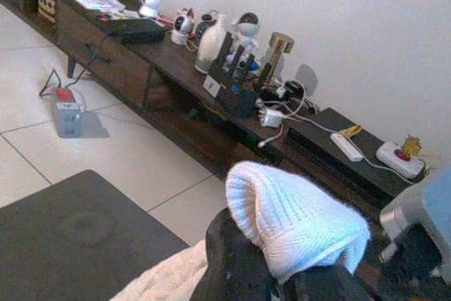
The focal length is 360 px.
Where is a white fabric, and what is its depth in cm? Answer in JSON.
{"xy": [304, 229], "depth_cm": 7.0}
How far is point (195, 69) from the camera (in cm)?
123.7
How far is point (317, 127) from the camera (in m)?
1.14
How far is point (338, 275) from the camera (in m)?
0.07
